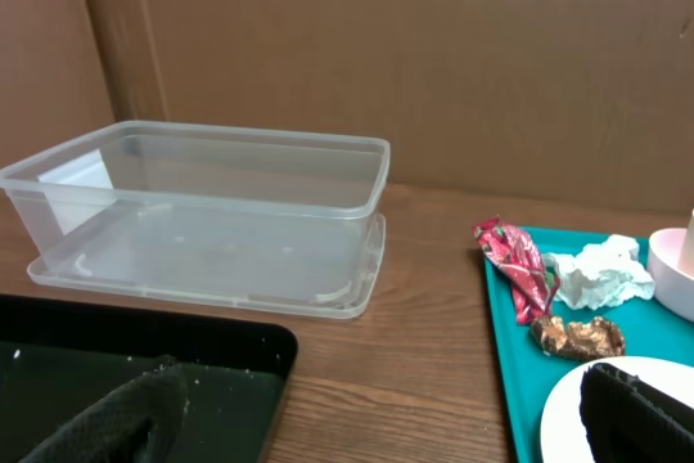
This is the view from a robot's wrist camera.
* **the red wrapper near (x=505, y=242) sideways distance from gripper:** right by 4.9 in
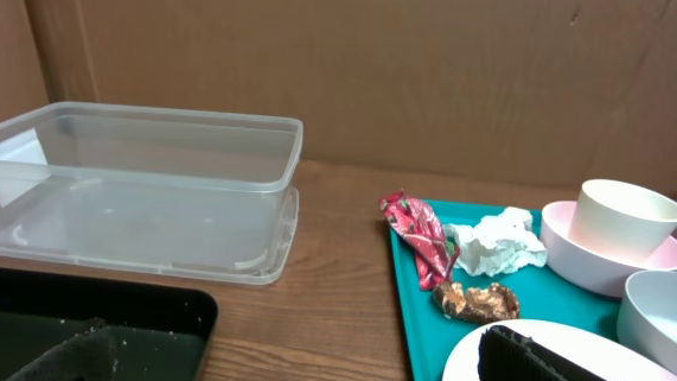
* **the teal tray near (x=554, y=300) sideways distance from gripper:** right by 9.4 in
